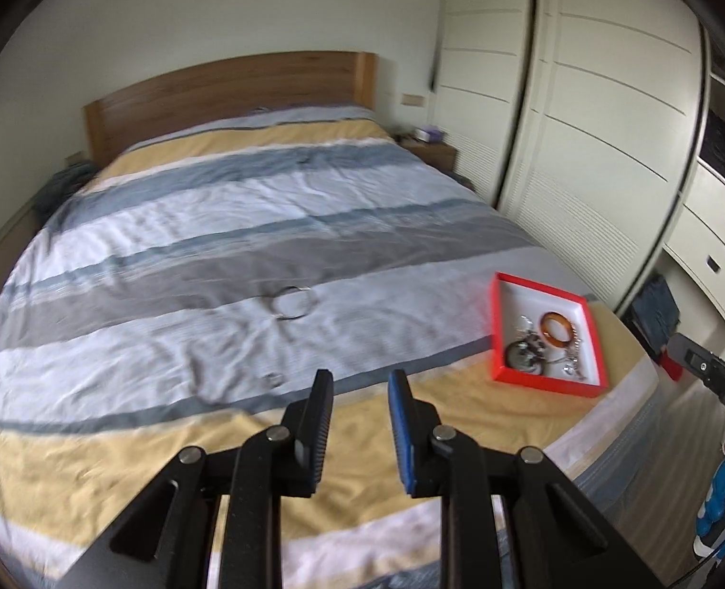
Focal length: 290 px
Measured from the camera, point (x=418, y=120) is 1.867 meters away.
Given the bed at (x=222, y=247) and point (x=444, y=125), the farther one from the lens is point (x=444, y=125).
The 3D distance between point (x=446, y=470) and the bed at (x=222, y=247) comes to 0.609 meters.
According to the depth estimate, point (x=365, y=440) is 0.309 meters from the camera.
